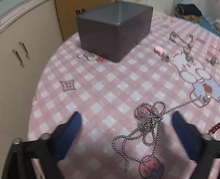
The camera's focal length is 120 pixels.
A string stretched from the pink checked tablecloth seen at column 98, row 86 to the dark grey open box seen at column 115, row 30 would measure 80 millimeters.
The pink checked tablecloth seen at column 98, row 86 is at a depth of 167 millimeters.
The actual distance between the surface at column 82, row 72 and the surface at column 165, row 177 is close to 183 millimeters.
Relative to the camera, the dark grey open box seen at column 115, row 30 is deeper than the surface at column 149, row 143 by 31 millimeters.
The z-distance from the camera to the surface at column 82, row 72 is 185 millimeters.
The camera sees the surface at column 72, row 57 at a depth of 210 millimeters.
